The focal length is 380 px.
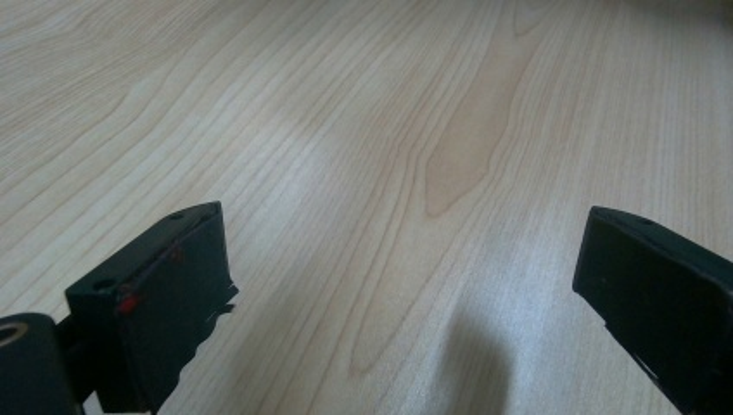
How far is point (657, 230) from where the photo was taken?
75 millimetres

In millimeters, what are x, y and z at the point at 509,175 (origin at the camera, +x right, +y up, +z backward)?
(56, 13, -148)

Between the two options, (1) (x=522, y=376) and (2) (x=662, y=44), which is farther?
(2) (x=662, y=44)

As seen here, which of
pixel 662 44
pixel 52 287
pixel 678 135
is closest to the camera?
pixel 52 287

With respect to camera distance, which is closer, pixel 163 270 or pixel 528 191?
pixel 163 270

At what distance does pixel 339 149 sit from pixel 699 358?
0.117m

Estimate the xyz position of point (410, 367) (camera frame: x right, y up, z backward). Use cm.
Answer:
(1.3, -4.5, -10.7)

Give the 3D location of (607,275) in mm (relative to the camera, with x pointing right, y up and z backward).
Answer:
(52, -15, -81)

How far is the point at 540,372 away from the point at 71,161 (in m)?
0.169

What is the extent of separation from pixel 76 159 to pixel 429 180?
0.127 meters

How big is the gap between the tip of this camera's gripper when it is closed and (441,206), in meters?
0.031

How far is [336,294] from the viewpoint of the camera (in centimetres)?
11.6

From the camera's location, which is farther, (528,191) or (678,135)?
(678,135)

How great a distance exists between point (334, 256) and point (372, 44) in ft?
0.374

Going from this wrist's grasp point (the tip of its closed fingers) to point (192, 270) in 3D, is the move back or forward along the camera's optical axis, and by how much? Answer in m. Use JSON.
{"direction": "back", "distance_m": 0.039}

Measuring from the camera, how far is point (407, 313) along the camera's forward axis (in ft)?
0.377

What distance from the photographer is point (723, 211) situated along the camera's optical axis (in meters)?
0.149

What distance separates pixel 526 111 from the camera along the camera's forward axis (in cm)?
16.9

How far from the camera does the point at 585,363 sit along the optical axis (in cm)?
11.2

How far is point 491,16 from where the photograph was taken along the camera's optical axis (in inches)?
8.13

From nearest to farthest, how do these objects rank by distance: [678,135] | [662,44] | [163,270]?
[163,270]
[678,135]
[662,44]

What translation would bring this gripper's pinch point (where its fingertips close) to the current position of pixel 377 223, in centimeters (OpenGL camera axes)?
(-0.6, 0.2, -1.7)

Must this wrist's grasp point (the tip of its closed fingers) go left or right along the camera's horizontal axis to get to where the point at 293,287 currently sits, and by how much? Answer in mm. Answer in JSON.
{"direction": "left", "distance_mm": 32}

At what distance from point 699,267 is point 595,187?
97 mm

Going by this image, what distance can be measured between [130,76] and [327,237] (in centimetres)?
11.1

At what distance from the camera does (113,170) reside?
131 mm

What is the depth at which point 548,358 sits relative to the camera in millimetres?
112
